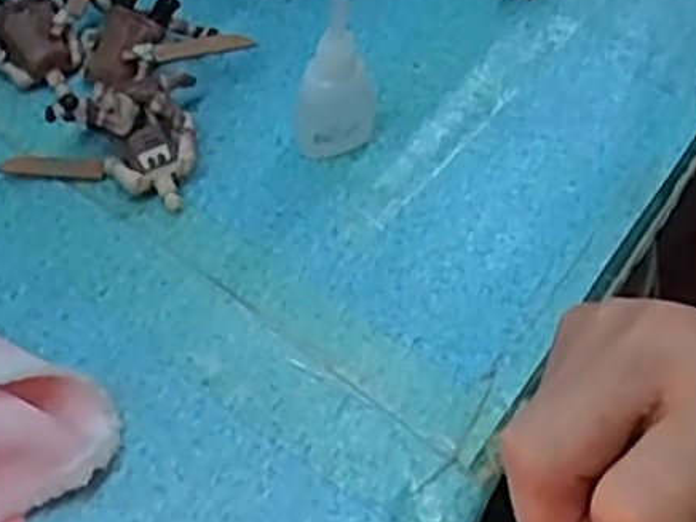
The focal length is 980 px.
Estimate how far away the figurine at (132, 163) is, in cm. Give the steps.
Opposite edges: (0, 163), (182, 203)
Actual size ≈ 8.0 cm
Apparent size = sqrt((182 - 0)^2 + (203 - 163)^2) = 186 px
Distance = focal length * actual size / apparent size = 980 * 8.0 / 186 = 42.2 cm
